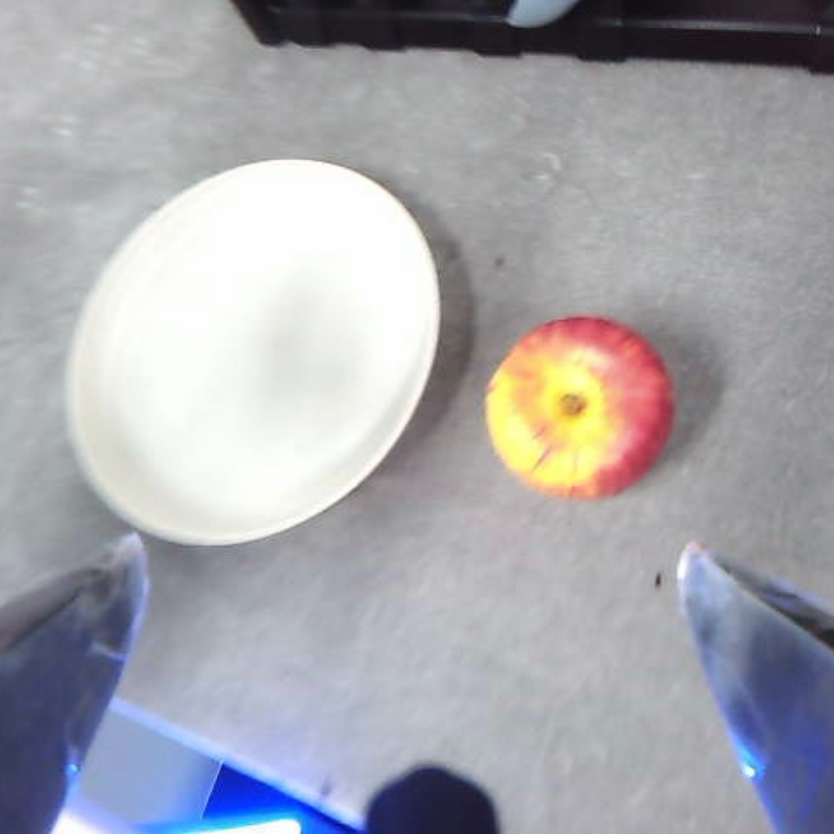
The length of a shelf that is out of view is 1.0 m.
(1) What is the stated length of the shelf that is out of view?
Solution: 1.0 m
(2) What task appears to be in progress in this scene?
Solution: Picking up a piece of fruit
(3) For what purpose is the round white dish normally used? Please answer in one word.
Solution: Serving
(4) Tell me the width of the plate at (258, 346) in the real world.
Solution: ~20.4 cm
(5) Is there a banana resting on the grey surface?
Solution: No, there is no banana on the grey surface.
